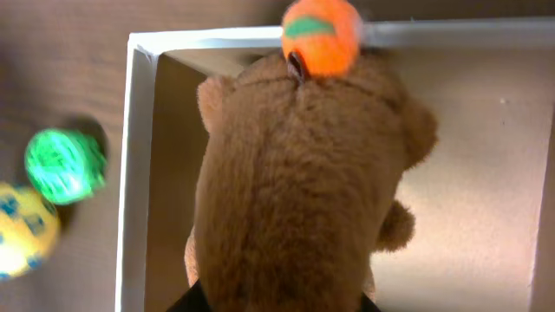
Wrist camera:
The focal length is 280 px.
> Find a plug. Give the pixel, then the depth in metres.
There isn't a plug in this view.
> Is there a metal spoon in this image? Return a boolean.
False
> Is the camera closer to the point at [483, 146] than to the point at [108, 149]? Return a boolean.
True
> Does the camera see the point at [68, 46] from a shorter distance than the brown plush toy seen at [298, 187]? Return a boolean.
False
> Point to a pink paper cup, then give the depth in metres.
I can't spot any pink paper cup.
